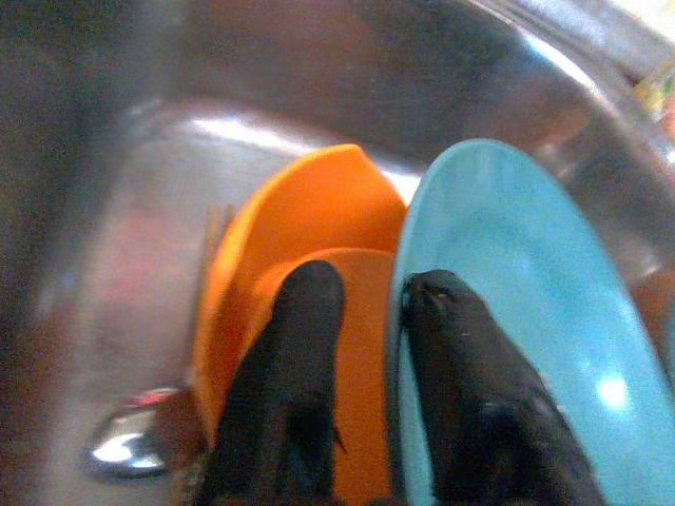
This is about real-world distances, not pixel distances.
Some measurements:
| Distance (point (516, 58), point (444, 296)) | 25.9 centimetres |
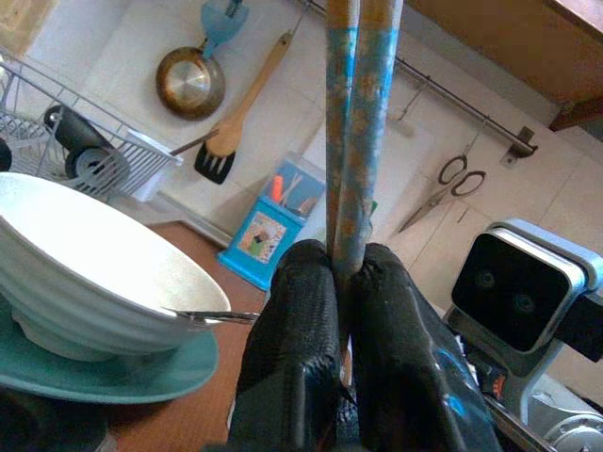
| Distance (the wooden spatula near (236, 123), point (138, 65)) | 24.4 centimetres |
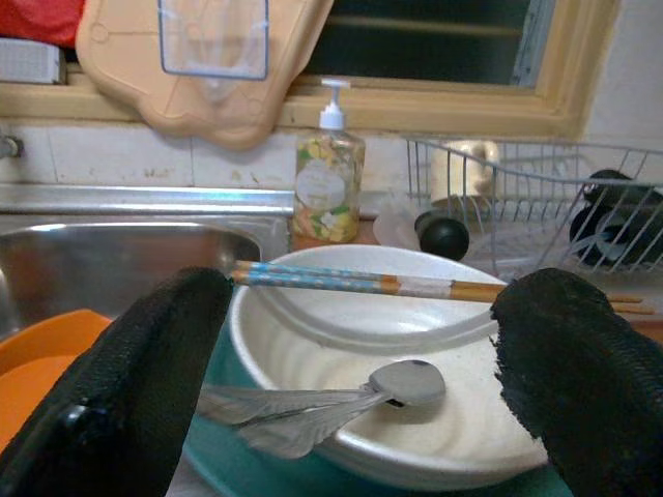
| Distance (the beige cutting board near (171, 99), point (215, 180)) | 11.9 centimetres |
